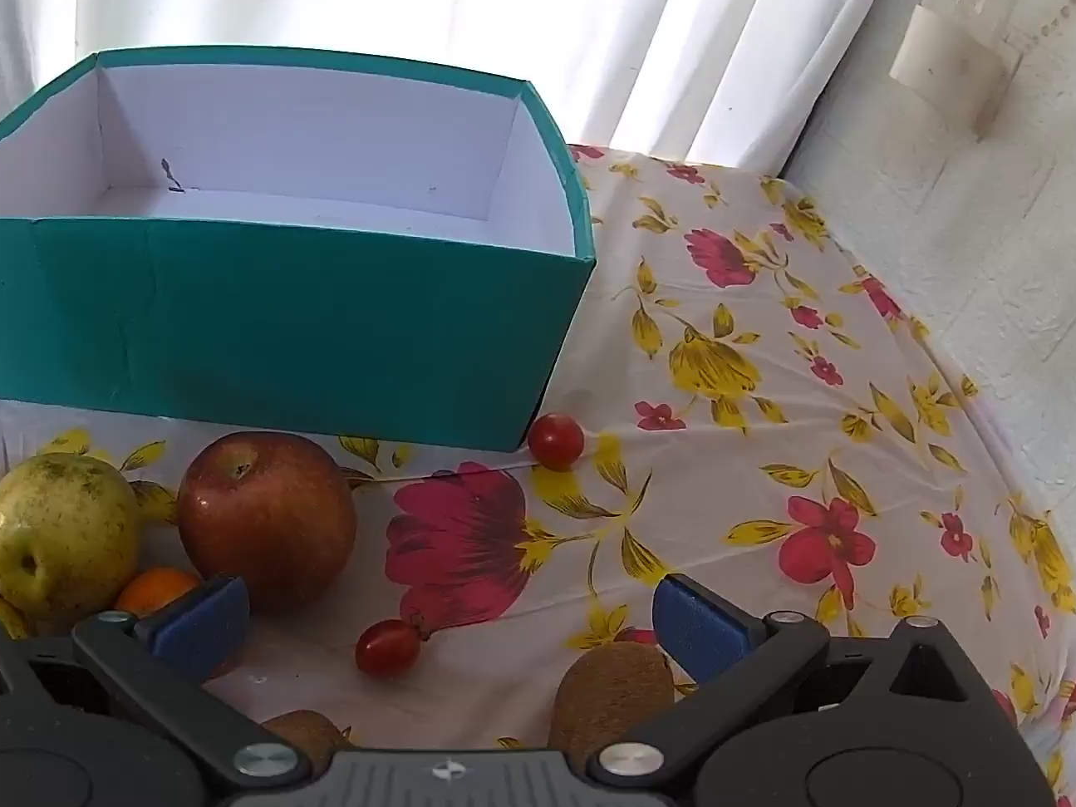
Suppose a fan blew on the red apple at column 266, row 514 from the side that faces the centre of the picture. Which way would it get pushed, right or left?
Left.
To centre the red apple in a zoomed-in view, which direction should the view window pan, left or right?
Left.
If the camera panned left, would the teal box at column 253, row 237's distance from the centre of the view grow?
No.
